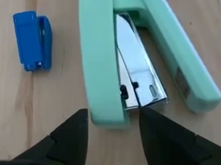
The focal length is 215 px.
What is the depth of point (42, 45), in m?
0.148
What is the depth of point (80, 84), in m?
0.147
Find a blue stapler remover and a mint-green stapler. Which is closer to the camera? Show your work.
Blue stapler remover: at (33, 41), depth ≈ 14.4 cm
Mint-green stapler: at (135, 38), depth ≈ 11.6 cm
Compare the depths: 11.6 < 14.4
Closer to the camera: mint-green stapler
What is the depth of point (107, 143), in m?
0.130
